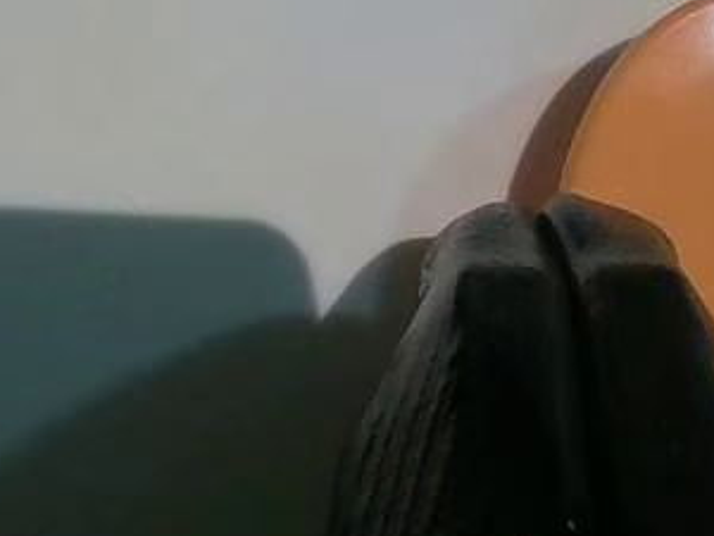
farther from lens, point (222, 394) or point (627, 394): Point (222, 394)
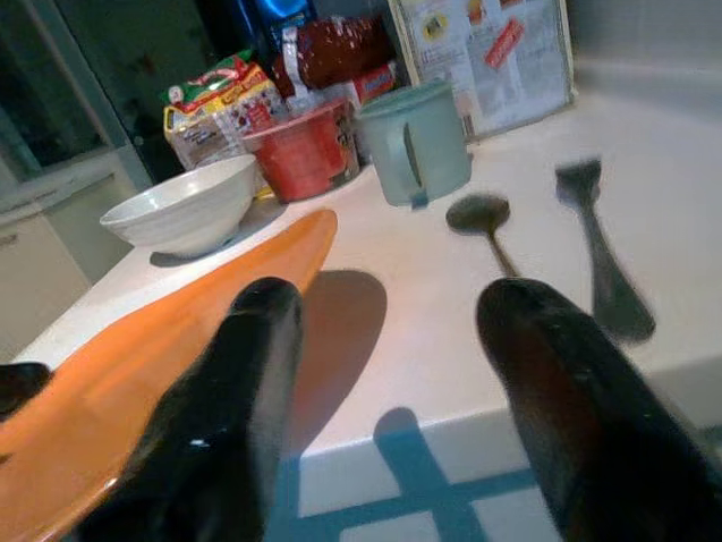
farther from lens, point (339, 76) or point (466, 288): Point (339, 76)
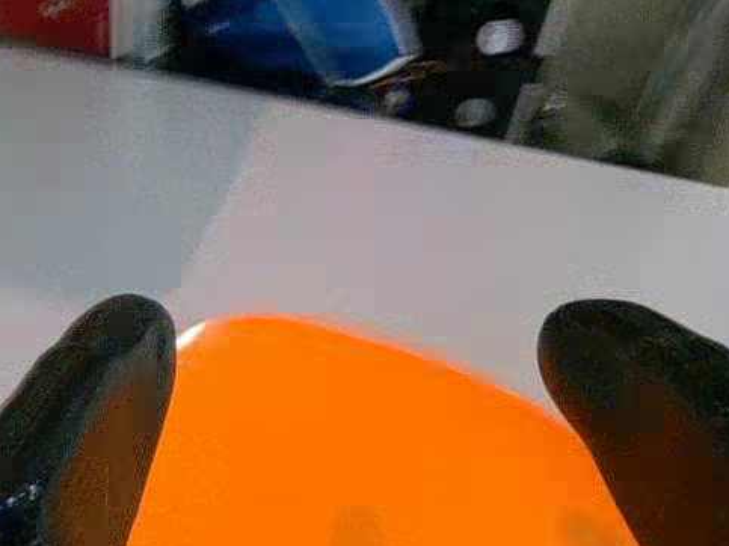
farther from lens, point (64, 509) or point (5, 303): Point (5, 303)
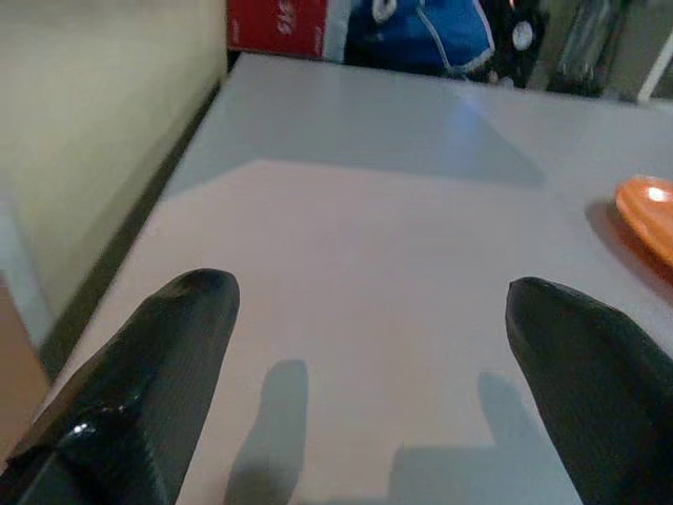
farther from lens, point (18, 315) or point (470, 53): Point (470, 53)
